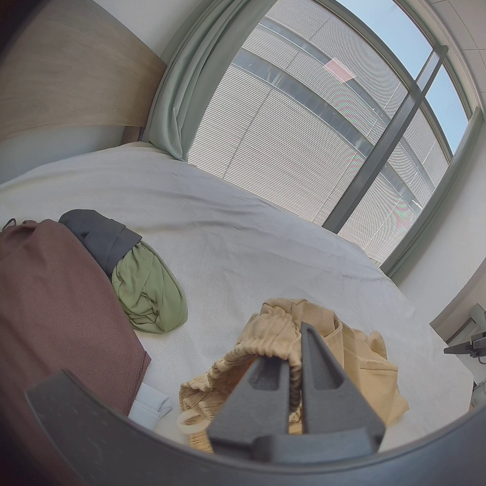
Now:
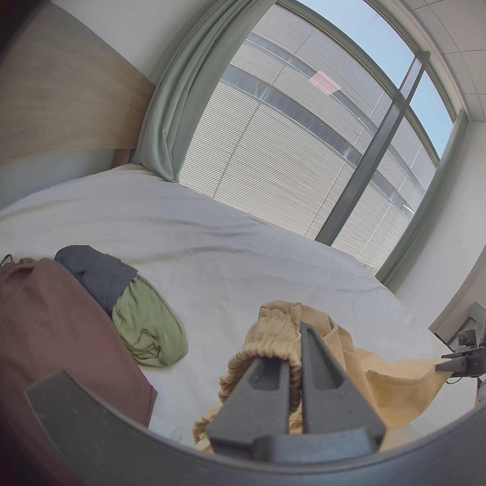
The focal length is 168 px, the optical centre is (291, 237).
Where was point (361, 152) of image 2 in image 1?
[373, 143]
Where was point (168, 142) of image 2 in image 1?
[178, 121]
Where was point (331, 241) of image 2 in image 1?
[337, 229]
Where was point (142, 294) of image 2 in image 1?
[144, 259]
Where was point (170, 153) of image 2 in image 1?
[179, 132]
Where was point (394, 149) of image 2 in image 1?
[406, 142]
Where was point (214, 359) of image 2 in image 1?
[213, 329]
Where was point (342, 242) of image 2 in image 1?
[348, 233]
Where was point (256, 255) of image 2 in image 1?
[262, 235]
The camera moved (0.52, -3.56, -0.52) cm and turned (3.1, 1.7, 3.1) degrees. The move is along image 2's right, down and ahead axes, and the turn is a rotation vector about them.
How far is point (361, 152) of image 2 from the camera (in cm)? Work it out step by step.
Match in image 1: (373, 143)
Lens distortion: too large to triangulate
Depth by eye ~ 138.1 cm
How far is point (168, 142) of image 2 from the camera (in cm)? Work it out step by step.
Match in image 1: (178, 121)
Lens distortion: too large to triangulate
Depth by eye ~ 73.0 cm
